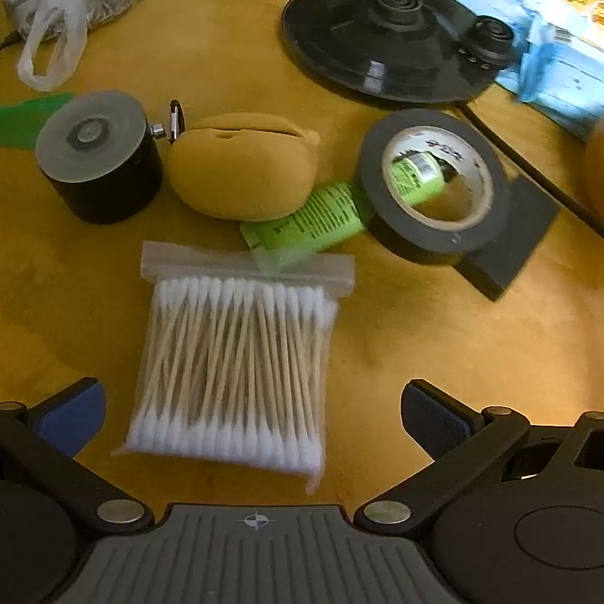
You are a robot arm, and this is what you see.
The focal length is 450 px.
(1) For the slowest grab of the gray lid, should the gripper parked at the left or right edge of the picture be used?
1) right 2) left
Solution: 1)
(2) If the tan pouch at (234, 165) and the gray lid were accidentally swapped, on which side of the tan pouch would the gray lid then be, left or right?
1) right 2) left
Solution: 1)
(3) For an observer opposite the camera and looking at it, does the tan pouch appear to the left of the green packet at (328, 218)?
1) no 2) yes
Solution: 1)
